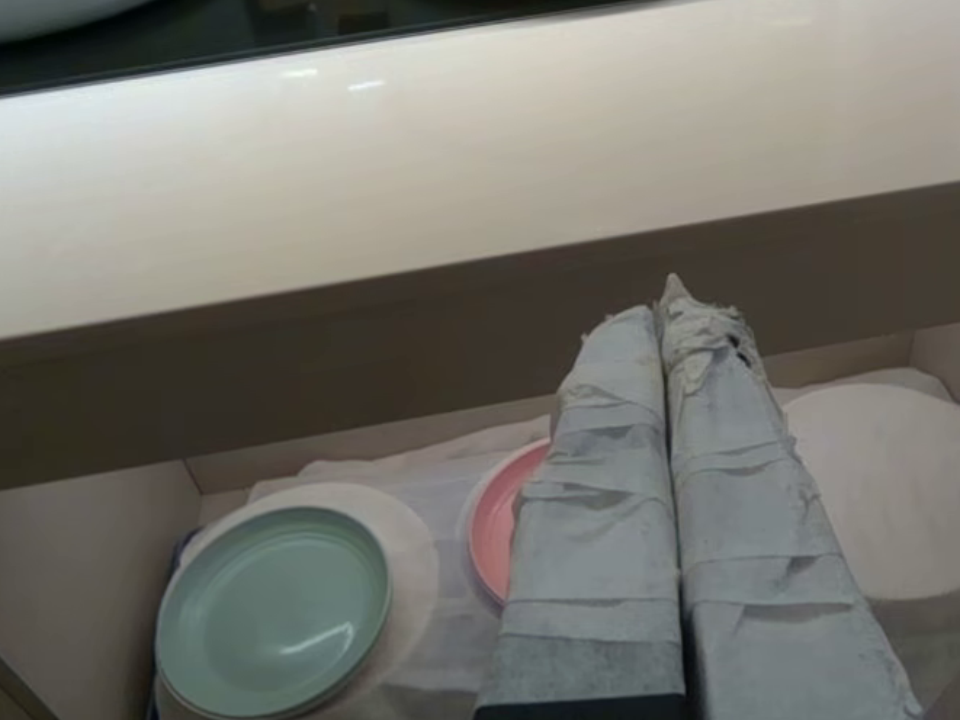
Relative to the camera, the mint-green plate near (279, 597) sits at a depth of seventy-seven centimetres.
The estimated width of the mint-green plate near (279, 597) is nineteen centimetres.
